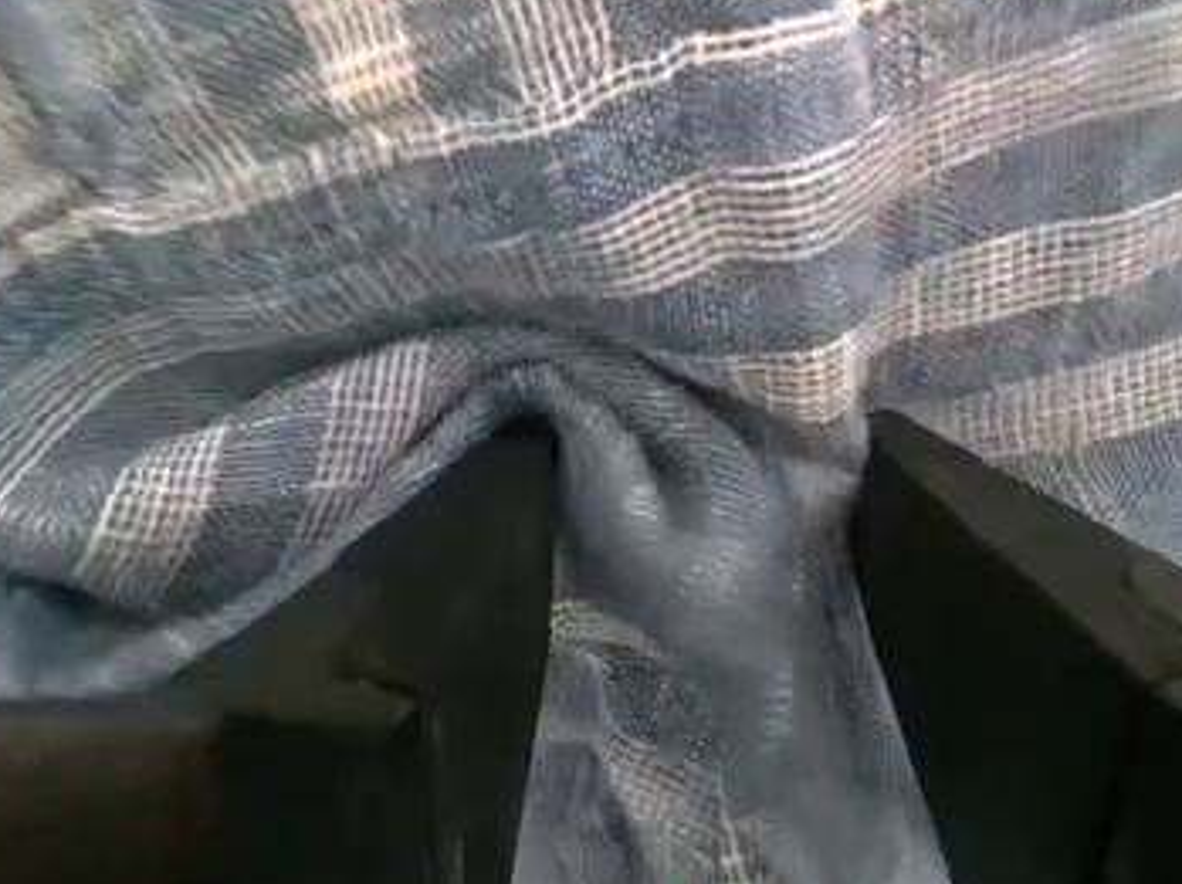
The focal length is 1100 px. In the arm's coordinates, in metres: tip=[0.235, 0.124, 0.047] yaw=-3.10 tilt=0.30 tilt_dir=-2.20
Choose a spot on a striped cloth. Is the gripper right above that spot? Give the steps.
Striped cloth: pixel (655, 414)
Spot straight below the gripper: (705, 481)
Offset right in the picture ≈ -0.007 m
Offset up in the picture ≈ 0.008 m
Picture right, in the arm's axes = (cos(yaw), sin(yaw)) = (cos(-3.10), sin(-3.10)) = (-0.999, -0.042)
Picture up, in the arm's axes = (-sin(yaw), cos(yaw)) = (0.042, -0.999)
Move = offset right × picture right + offset up × picture up = -0.007 × (-0.999, -0.042) + 0.008 × (0.042, -0.999) = (0.007, -0.008) m
Target = tip + move = (0.235, 0.124) + (0.007, -0.008) = (0.242, 0.116) m
Length of the move = √(0.007² + (-0.008)²) = 0.011 m
Lined up (within 0.02 m)? 0.011 < 0.02, so yes
